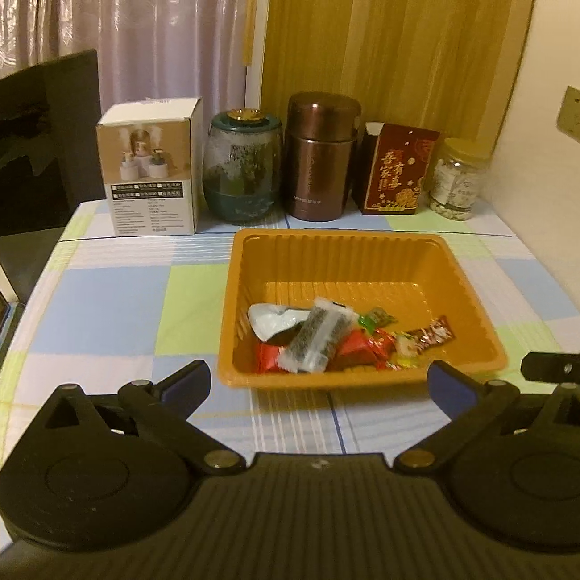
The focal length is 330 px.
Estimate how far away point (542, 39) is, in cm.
40.7
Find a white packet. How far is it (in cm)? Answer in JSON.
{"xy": [312, 349], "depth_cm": 29.8}
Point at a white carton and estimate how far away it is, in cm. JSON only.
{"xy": [148, 142], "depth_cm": 35.9}
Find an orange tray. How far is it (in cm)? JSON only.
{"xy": [411, 275], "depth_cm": 44.5}
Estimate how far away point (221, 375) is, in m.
0.248
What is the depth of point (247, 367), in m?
0.289
